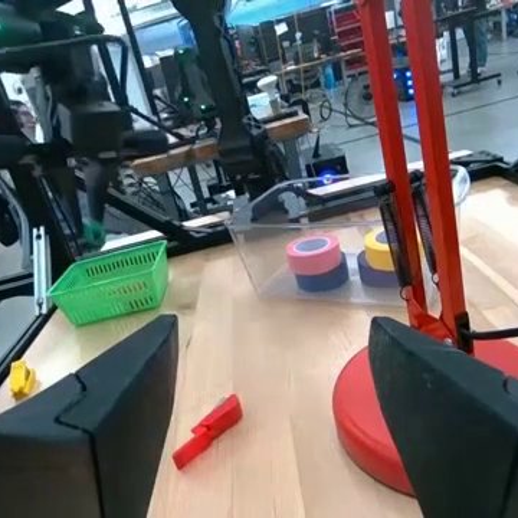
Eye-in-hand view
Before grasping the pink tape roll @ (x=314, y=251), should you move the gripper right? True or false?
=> True
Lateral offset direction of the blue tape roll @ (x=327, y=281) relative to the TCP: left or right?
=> Right
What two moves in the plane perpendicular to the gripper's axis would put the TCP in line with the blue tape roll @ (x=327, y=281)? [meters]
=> Right 0.087 meters, down 0.142 meters
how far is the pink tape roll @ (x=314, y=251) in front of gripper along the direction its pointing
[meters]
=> About 0.355 meters
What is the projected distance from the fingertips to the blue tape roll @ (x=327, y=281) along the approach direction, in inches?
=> About 14.1 inches
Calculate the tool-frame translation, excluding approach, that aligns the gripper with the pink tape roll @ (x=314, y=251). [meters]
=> Right 0.071 meters, down 0.107 meters
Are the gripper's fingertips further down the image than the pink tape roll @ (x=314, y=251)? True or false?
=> True
